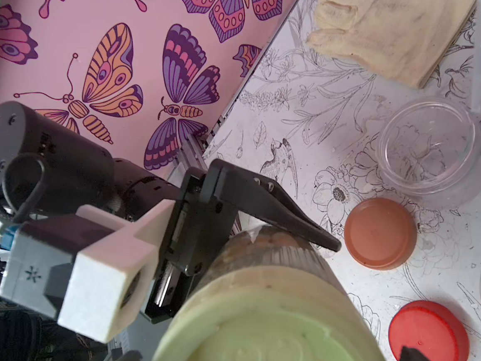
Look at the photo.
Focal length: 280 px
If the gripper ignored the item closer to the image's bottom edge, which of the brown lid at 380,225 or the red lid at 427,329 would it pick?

The brown lid.

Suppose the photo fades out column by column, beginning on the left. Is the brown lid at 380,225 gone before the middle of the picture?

No.

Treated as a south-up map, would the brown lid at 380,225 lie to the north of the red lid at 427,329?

No.

